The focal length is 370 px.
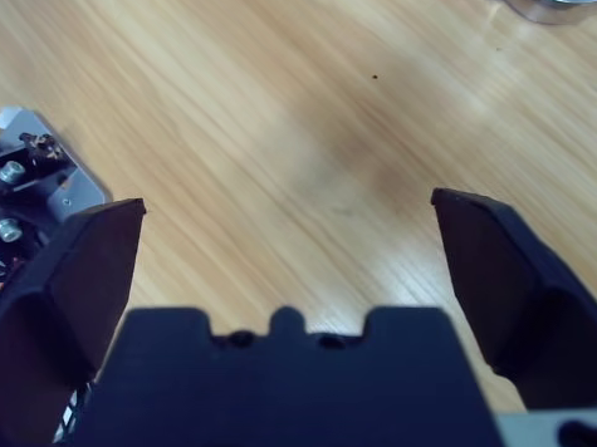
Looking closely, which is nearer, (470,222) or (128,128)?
(470,222)

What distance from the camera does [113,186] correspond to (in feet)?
0.92

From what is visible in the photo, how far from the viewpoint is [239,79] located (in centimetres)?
26.3

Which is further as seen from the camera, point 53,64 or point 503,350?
point 53,64

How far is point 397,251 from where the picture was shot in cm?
24.3

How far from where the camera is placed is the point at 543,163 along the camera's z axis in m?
0.23

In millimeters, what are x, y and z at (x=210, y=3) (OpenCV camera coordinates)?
(-64, -161, 268)

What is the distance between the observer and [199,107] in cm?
26.8

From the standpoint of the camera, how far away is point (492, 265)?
0.09 m

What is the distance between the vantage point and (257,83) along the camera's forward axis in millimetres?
261

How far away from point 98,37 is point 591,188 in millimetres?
357

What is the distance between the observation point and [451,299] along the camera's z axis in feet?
0.78

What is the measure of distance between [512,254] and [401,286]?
0.546ft

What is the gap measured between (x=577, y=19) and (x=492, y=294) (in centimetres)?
22.7

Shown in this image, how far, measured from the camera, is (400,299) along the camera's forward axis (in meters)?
0.24

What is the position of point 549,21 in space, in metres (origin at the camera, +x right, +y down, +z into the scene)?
(0.152, -0.122, 0.227)

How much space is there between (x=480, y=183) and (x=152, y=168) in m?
0.23

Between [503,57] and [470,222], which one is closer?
[470,222]

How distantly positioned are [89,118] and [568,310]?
0.32m

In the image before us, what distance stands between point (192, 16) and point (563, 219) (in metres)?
0.28

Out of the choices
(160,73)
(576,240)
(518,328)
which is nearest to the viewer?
(518,328)

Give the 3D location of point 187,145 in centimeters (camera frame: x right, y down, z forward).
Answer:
(-8.1, -5.7, 26.9)

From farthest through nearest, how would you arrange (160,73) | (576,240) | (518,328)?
(160,73), (576,240), (518,328)
